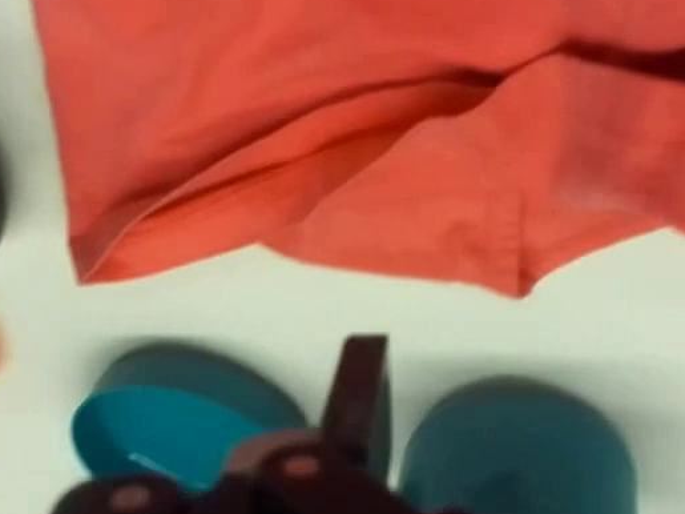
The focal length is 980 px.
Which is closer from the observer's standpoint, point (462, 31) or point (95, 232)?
point (462, 31)

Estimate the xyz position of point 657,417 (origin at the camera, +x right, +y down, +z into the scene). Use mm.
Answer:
(142, 72, 426)

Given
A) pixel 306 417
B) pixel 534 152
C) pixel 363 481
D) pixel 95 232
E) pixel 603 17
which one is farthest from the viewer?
pixel 306 417

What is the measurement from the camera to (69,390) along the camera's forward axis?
0.509 meters

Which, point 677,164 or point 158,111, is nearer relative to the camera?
point 677,164

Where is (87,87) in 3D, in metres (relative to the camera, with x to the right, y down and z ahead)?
(-0.091, -0.061, 0.364)

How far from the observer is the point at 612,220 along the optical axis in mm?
351

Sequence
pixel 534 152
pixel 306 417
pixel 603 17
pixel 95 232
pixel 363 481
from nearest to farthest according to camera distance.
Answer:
pixel 363 481 < pixel 603 17 < pixel 534 152 < pixel 95 232 < pixel 306 417

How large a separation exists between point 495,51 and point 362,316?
0.152 meters

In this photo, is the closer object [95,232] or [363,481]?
[363,481]

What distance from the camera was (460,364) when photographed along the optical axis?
430 millimetres

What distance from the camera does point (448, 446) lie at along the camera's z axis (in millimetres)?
413

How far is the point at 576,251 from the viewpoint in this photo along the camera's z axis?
1.197 feet

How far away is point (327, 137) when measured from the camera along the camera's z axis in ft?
1.151

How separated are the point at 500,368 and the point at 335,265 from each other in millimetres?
91

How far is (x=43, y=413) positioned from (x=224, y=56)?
10.42 inches

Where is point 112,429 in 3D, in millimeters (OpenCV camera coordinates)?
(-115, 88, 514)

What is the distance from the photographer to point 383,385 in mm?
146

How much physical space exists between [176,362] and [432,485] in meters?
0.135

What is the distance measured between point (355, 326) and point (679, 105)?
0.632ft

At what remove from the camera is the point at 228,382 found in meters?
0.457

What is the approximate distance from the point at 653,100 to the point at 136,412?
1.045 ft

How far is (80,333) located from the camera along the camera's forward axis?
476 mm
